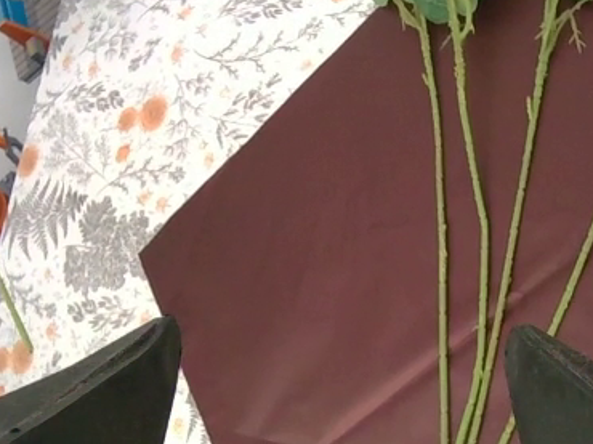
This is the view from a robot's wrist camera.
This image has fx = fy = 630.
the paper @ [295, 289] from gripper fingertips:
37.3 centimeters
